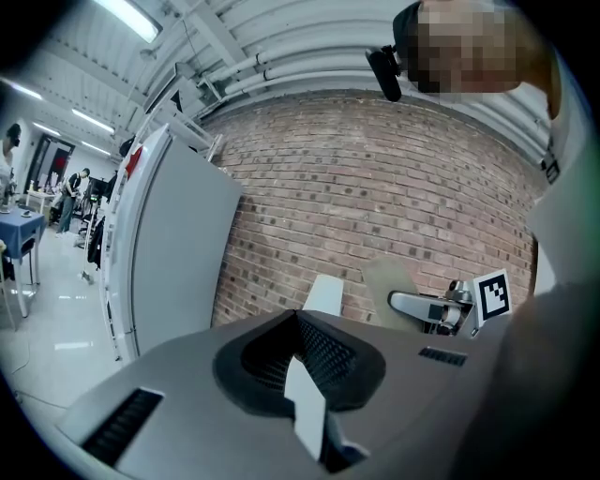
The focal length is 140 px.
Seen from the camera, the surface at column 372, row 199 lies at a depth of 67.0 cm.
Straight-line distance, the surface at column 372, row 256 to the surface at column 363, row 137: 73.0 cm.
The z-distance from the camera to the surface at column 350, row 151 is 74.2 cm.
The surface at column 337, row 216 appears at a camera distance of 71.7 cm.
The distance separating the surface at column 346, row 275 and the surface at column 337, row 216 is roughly 30.4 cm.
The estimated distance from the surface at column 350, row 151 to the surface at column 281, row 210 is 54.9 cm.
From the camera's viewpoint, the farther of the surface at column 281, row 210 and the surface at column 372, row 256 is the surface at column 281, row 210.
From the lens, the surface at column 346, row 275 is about 66.3 cm away.
